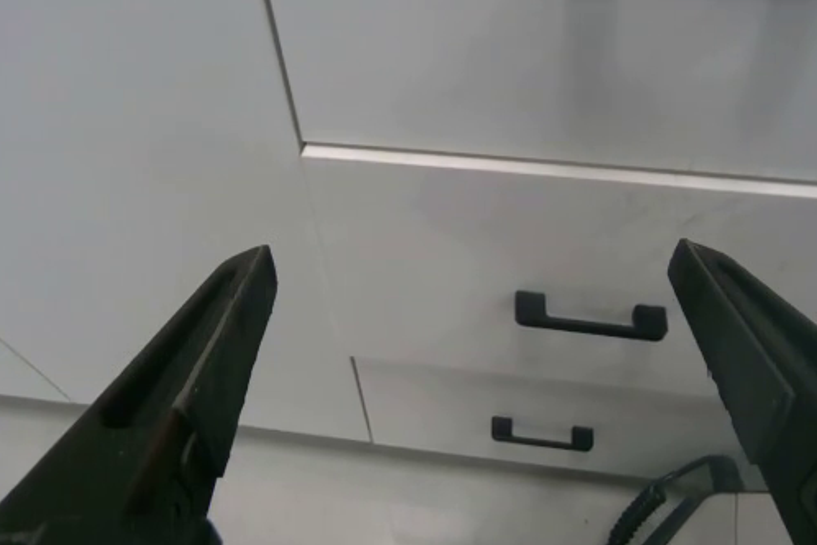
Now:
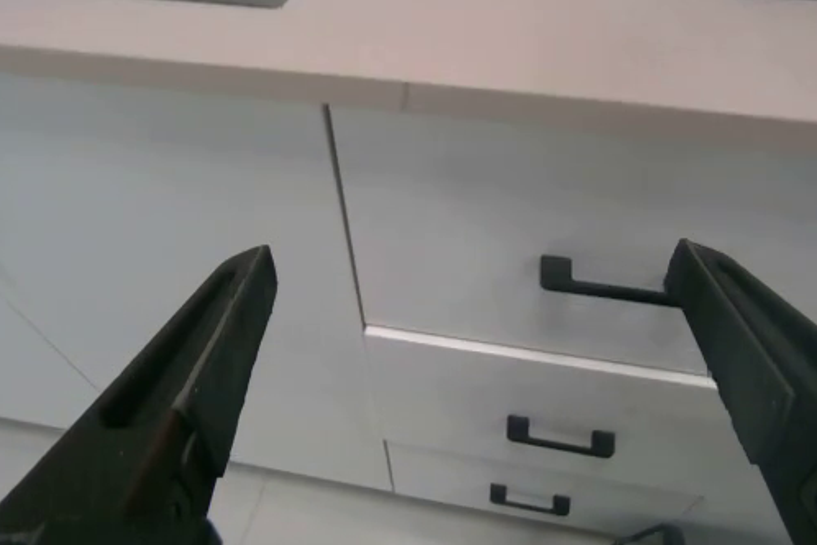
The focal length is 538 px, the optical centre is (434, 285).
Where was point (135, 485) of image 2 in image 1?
on the gripper
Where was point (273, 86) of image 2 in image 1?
out of view
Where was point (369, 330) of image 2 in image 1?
[299, 130]
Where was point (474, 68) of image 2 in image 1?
out of view
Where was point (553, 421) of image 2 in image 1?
[580, 286]
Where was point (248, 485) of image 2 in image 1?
hidden
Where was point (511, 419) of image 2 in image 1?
[519, 287]
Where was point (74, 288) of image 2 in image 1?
out of view
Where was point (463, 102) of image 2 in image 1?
out of view
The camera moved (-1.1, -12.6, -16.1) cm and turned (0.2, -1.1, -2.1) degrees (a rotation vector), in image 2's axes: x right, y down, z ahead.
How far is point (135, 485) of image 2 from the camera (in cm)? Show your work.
Same point in image 1: it moves with the camera, so can't triangulate
Depth ≈ 7.0 cm
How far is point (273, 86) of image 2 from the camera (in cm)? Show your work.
Same point in image 1: out of view, so can't triangulate
Depth ≈ 27.1 cm
